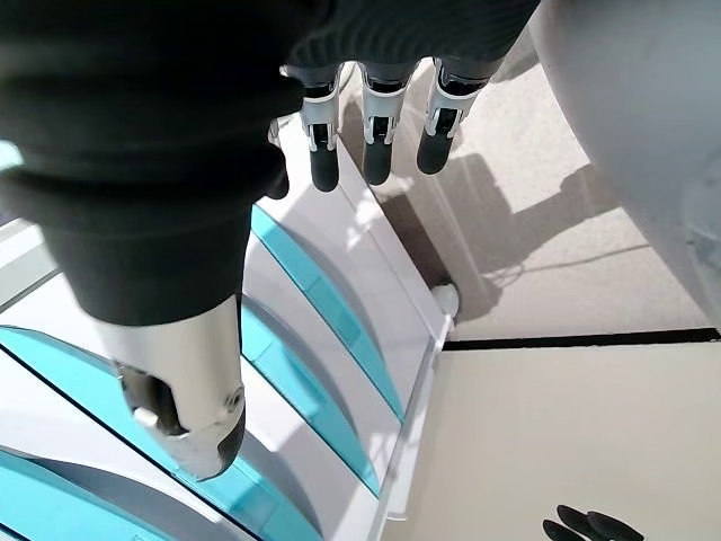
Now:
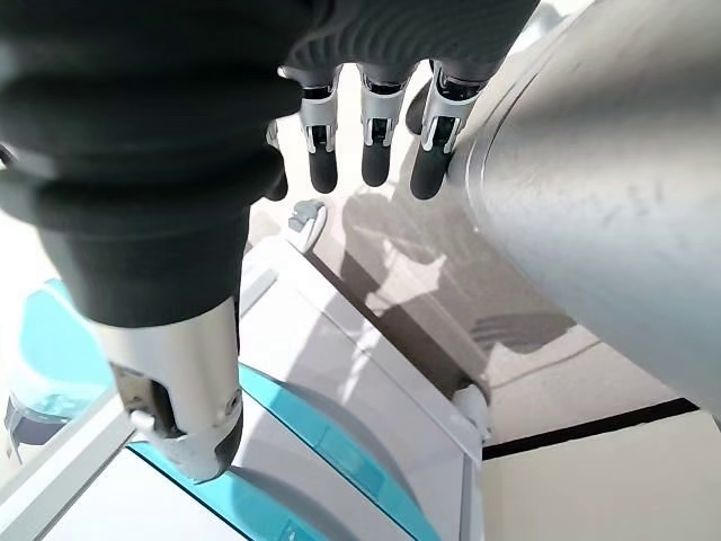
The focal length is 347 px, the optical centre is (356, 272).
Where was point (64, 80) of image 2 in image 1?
on the gripper
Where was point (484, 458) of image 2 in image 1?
[444, 348]
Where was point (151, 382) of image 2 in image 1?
on the gripper
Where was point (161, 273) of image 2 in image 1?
on the gripper
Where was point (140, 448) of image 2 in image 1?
hidden
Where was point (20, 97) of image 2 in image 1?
on the gripper
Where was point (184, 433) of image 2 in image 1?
on the gripper
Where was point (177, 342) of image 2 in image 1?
on the gripper
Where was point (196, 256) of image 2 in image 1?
on the gripper
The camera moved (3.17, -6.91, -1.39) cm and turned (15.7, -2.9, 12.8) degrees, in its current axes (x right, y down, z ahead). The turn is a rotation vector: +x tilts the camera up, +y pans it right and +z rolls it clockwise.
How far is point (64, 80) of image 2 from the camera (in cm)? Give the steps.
In image 1: it moves with the camera, so can't triangulate
Depth by eye ≈ 3.6 cm
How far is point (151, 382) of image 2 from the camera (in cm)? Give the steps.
In image 1: it moves with the camera, so can't triangulate
Depth by eye ≈ 5.9 cm
